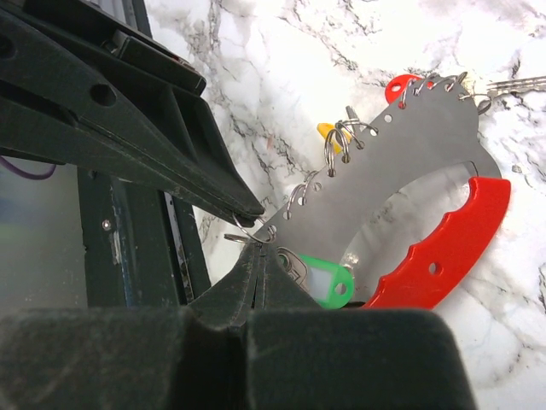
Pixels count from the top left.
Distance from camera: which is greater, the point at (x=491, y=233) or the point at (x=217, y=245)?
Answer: the point at (x=217, y=245)
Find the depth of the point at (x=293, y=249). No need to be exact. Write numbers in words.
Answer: seventeen centimetres
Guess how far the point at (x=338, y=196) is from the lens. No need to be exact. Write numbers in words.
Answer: eighteen centimetres
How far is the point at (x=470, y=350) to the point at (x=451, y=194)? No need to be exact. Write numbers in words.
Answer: eight centimetres
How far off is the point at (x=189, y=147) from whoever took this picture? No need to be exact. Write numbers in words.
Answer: fifteen centimetres
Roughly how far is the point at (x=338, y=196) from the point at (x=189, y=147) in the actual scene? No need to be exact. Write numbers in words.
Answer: eight centimetres
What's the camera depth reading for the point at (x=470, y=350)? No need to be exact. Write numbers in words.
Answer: seventeen centimetres
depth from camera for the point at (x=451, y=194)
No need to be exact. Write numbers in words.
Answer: nineteen centimetres
